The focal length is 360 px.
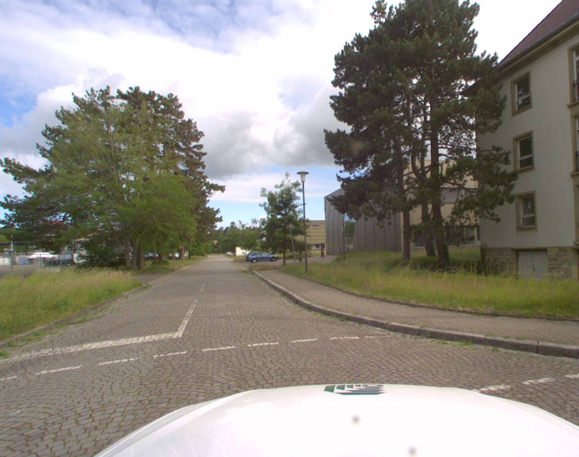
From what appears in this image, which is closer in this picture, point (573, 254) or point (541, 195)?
point (573, 254)

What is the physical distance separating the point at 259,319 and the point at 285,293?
5343 mm

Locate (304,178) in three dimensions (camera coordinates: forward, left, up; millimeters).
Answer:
(19481, -955, 2615)

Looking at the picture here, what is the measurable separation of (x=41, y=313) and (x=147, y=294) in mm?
5705

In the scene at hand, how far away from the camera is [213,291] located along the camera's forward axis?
585 inches

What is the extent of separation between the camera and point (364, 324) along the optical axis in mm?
7660

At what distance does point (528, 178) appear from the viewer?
63.3 ft

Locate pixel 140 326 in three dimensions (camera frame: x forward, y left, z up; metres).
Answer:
(8.51, 3.18, -2.15)

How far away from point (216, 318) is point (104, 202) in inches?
1198

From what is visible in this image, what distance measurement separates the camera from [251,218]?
3083cm

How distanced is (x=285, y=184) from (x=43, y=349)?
2549 cm

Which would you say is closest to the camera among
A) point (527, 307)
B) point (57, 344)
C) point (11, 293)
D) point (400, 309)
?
point (527, 307)

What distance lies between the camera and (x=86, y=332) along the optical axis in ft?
27.4

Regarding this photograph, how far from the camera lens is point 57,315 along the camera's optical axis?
1056 centimetres

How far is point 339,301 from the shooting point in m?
9.93

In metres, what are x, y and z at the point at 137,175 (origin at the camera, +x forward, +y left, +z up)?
(32.32, 11.96, 4.18)

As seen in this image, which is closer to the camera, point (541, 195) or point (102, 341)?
point (102, 341)

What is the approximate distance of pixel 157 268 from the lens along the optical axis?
36.4 metres

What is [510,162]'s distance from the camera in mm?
20689

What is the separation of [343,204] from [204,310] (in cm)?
1400

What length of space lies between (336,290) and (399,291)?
2612 mm

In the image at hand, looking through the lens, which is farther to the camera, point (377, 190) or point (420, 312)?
point (377, 190)

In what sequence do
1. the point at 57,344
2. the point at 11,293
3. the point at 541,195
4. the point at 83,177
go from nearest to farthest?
the point at 57,344, the point at 11,293, the point at 541,195, the point at 83,177
